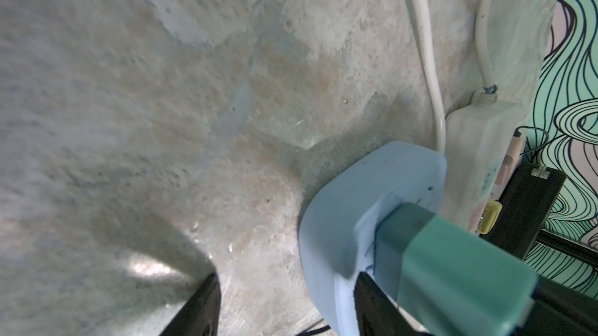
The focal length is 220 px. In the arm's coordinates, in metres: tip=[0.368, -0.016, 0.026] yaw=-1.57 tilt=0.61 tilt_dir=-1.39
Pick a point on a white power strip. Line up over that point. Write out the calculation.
White power strip: pixel (477, 145)
Spot straight below the gripper: (268, 255)
Error right in the image ≈ 0.164 m
Error up in the image ≈ 0.028 m
Image right, in the arm's axes = (cos(yaw), sin(yaw)) = (cos(-1.57), sin(-1.57)) = (0.001, -1.000)
Image up, in the arm's axes = (-sin(yaw), cos(yaw)) = (1.000, 0.001)
Move = error right × image right + error up × image up = 0.164 × (0.001, -1.000) + 0.028 × (1.000, 0.001) = (0.028, -0.164) m
Target = tip + move = (0.368, -0.016) + (0.028, -0.164) = (0.396, -0.180) m
Distance to move = √(0.028² + (-0.164)²) = 0.166 m
Already lined up (within 0.02 m)? 0.166 ≥ 0.02, so no
